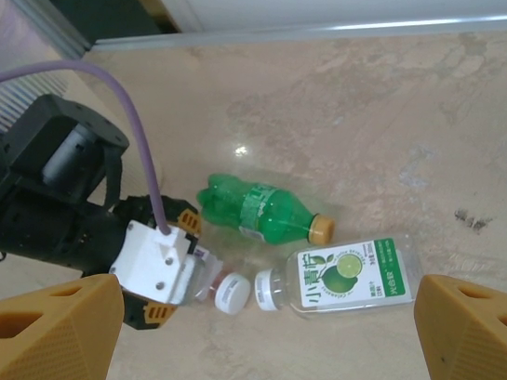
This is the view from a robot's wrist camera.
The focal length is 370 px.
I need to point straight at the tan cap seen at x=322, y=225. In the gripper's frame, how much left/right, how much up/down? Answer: Go 53 millimeters to the right and 151 millimeters down.
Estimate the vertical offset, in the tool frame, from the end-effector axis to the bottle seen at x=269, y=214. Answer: The TCP, moving up or down in the gripper's frame to center on the bottle seen at x=269, y=214, needs to go 148 millimeters down.
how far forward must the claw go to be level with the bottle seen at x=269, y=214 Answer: 245 millimeters ahead.
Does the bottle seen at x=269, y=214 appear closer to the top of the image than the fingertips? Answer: Yes.
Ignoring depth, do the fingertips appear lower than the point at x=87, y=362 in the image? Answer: No.
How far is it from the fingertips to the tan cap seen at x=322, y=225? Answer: Close to 281 millimeters.
